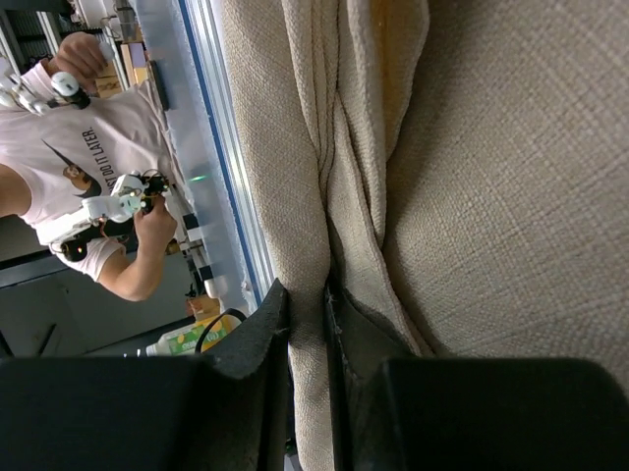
range to the spot at (253, 224): 28.4 centimetres
depth reading for the spot at (47, 194): 93.1 centimetres
true distance the spot at (22, 336) to the spot at (456, 251): 431.6 centimetres
depth of the spot at (314, 247): 12.2 centimetres
farther from lens, the spot at (315, 372) or the spot at (22, 336): the spot at (22, 336)
the spot at (314, 397) depth from viewpoint: 14.9 centimetres
